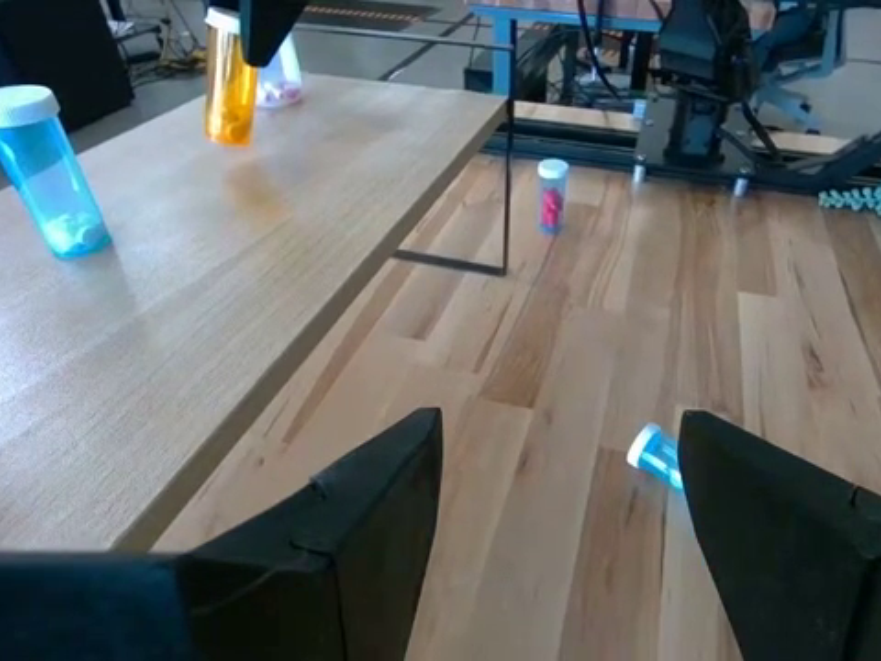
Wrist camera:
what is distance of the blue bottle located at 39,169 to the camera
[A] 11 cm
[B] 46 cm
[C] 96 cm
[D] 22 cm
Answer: D
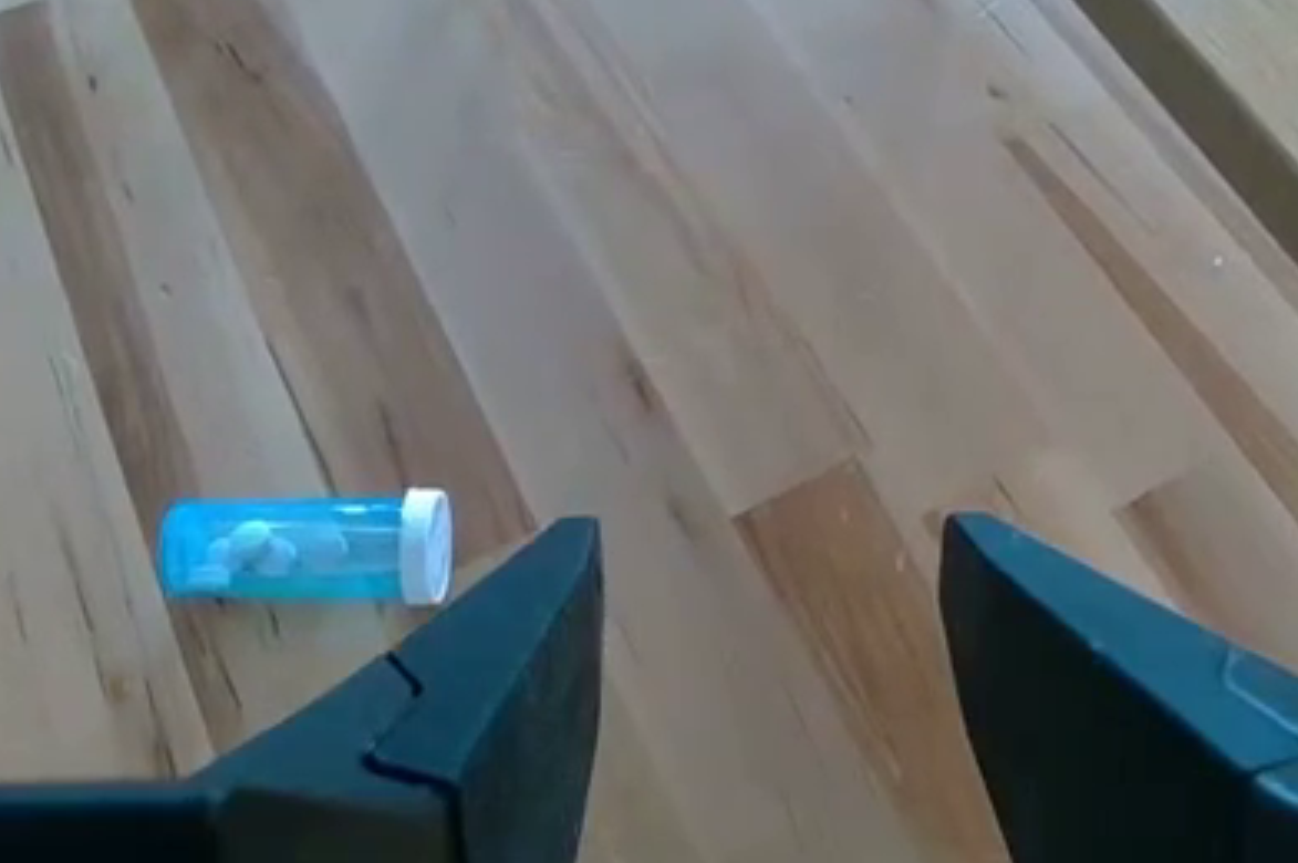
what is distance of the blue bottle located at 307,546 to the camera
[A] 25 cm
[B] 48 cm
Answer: A
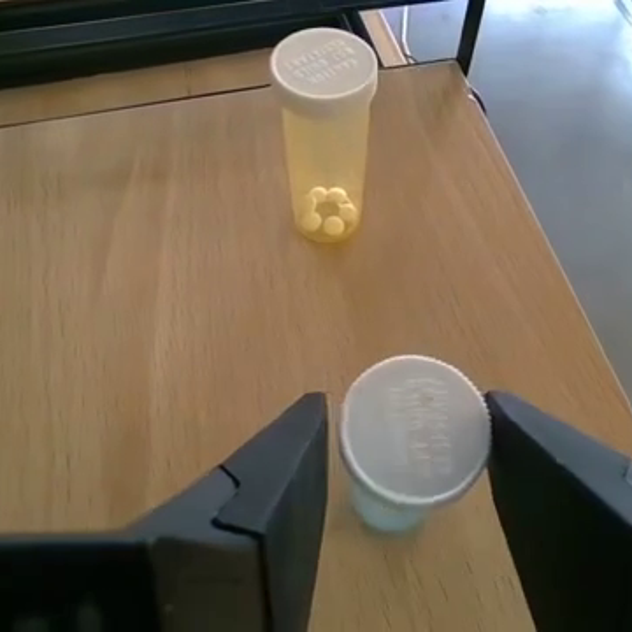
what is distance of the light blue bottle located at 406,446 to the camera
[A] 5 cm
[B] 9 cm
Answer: B
